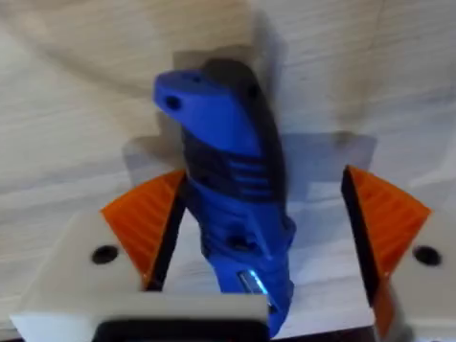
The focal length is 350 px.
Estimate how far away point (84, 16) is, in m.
0.159
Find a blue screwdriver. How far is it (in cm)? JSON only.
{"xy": [227, 144], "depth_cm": 16.4}
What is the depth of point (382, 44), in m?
0.177
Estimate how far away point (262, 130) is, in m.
0.185
